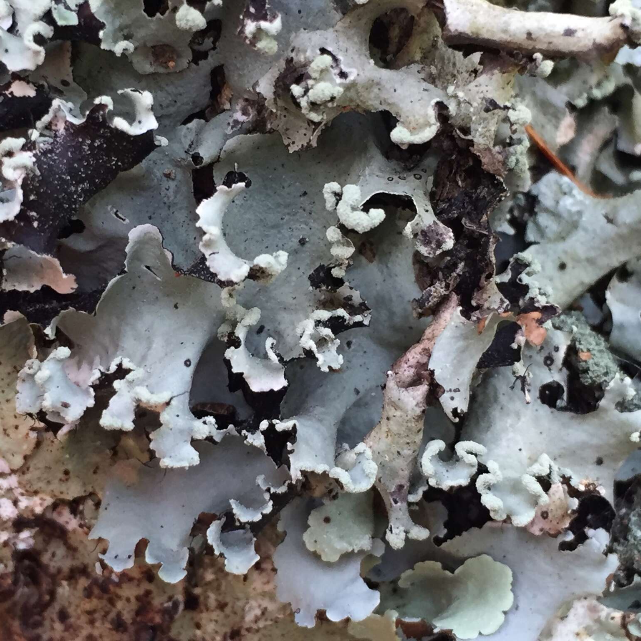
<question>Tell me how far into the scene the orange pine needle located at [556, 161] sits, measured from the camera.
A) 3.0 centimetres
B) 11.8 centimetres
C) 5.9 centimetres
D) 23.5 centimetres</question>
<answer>B) 11.8 centimetres</answer>
